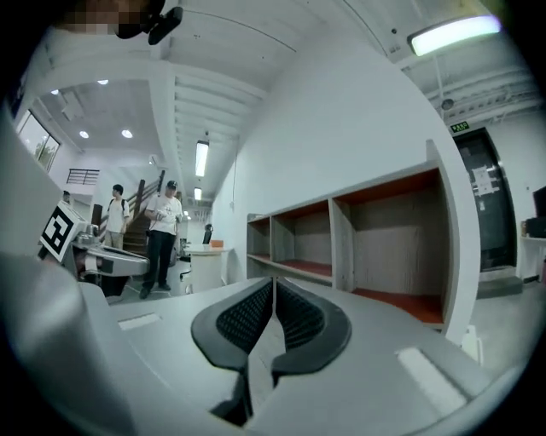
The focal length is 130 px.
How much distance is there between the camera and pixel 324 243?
0.446 m

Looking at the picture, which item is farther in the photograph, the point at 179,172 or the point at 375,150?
the point at 179,172

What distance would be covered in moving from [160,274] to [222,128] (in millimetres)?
2459

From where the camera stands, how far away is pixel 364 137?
1.075 feet

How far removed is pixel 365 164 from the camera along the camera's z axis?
1.093 feet

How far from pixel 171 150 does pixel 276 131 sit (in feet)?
6.778

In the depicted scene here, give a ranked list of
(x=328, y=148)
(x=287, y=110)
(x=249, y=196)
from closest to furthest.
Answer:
(x=328, y=148) < (x=287, y=110) < (x=249, y=196)

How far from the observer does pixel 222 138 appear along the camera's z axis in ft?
6.142

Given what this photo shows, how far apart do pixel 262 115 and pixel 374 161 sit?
122.4 cm

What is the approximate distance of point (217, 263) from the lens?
107.3 centimetres

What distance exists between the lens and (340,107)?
39.5 cm

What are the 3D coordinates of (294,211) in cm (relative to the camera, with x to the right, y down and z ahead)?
(7.6, -1.6, 47.3)

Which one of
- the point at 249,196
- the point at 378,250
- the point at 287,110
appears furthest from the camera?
the point at 249,196

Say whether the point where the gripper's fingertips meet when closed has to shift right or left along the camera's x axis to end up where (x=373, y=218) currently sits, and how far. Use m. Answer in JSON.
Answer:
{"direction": "right", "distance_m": 0.282}

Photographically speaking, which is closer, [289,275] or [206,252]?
[289,275]

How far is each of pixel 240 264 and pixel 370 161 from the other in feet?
4.357

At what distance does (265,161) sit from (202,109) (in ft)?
4.592

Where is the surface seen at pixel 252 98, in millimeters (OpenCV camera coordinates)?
(-273, -1448, 1236)

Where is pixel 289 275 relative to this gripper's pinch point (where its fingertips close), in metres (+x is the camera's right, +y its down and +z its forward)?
(0.082, 0.240, 0.487)

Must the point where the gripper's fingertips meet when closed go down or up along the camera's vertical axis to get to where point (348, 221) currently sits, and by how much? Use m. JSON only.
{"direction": "up", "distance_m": 0.036}

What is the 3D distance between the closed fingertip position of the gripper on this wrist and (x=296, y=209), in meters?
0.356

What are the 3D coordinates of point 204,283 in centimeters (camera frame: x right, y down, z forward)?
(-63.5, 61.9, 100.0)

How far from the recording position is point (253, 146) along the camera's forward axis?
3.865 feet

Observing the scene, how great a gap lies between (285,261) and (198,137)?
7.708 ft

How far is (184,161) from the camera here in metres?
2.305

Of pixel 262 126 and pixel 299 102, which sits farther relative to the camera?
pixel 262 126

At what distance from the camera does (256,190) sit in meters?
1.028
